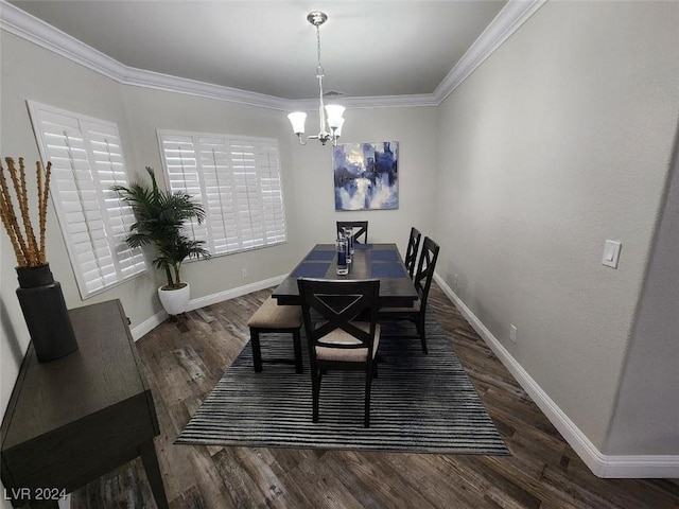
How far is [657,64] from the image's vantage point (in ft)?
3.70

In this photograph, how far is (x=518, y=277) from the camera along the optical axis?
212 cm

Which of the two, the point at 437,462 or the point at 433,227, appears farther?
the point at 433,227

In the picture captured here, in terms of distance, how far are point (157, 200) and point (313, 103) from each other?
2.51m

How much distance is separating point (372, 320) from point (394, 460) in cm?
79

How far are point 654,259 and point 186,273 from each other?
4020 millimetres

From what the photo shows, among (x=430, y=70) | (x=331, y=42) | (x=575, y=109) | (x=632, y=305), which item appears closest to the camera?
(x=632, y=305)

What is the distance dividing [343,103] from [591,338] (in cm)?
391

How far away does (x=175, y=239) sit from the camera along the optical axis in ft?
9.87

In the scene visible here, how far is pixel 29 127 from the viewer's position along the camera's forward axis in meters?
2.00

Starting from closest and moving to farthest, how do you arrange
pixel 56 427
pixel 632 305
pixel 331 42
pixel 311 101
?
pixel 56 427, pixel 632 305, pixel 331 42, pixel 311 101

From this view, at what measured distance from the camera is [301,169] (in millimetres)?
4324

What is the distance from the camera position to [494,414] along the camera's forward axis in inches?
72.9

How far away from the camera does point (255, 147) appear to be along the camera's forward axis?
3861 mm

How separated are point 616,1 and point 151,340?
415 cm

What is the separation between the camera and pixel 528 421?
179 centimetres

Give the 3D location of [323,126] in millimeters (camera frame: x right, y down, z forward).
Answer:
(-142, -1102, 2410)

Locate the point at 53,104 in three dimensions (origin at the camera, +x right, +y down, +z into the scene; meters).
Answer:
(-2.23, -1.17, 2.18)

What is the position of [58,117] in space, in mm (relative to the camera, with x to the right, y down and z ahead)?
(-2216, -1085, 2207)

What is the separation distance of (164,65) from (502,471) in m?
4.19

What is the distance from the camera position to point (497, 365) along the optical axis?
2.33 meters

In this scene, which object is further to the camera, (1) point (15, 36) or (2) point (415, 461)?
(1) point (15, 36)

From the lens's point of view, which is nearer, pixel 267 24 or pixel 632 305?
pixel 632 305
